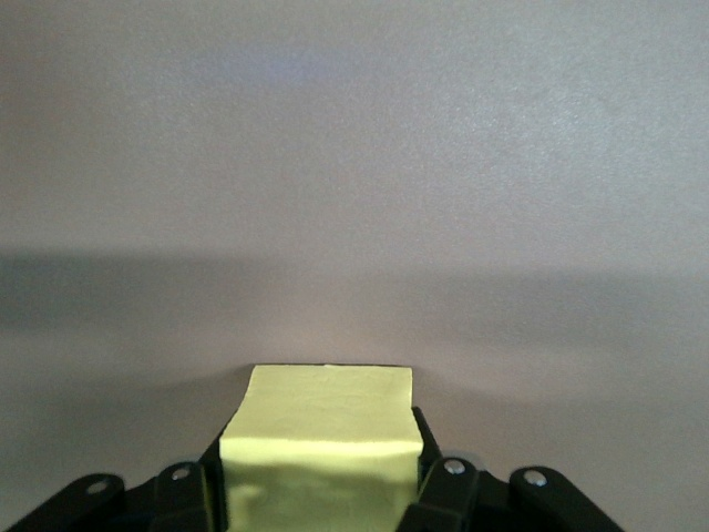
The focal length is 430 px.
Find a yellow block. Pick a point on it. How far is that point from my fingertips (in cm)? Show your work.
Where the fingertips would meet: pixel (328, 423), depth ≈ 16.4 cm
Yellow block: pixel (321, 443), depth ≈ 12.0 cm
Forward = object depth - fingertip depth = 12.0 - 16.4 = -4.4 cm
Right of the fingertips ≈ 0.1 cm
Down from the fingertips ≈ -1.0 cm
Distance = sqrt(forward^2 + right^2 + down^2) = sqrt((-4.4)^2 + 0.1^2 + (-1.0)^2) = 4.5 cm
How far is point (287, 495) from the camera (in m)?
0.120
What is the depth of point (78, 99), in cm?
16.3
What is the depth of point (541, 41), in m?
0.167
